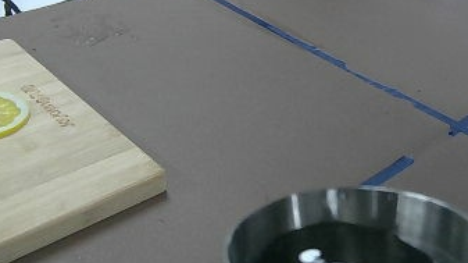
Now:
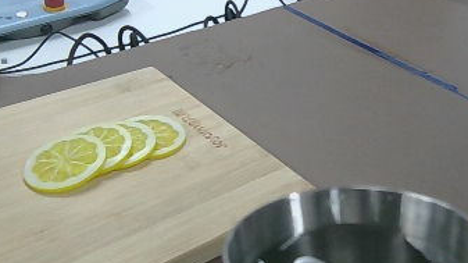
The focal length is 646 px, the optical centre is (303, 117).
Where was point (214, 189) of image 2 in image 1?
[48, 173]
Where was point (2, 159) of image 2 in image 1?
out of view
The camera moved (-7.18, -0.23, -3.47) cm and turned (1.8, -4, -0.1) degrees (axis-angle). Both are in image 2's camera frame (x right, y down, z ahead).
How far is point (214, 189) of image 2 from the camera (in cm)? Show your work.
Same point in image 1: (48, 173)
Lens distortion: small
Corrected for the turn = (48, 173) rotated by (-1.8, 4, 0.1) degrees = (98, 191)
Shift in x = 98 − 214 = -116 px
Pixels from centre = 98 − 303 = -205 px
Depth = (focal length × move right − pixels from centre × move ahead) ÷ shift = (646 × (-7.18) − (-205) × (-3.47)) ÷ (-116) = (-4638.28 − 711.35) ÷ (-116) = -5349.63 ÷ (-116) = 46.1 cm
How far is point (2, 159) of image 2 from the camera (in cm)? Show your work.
Same point in image 1: out of view, so can't triangulate
Estimated depth ≈ 47.6 cm
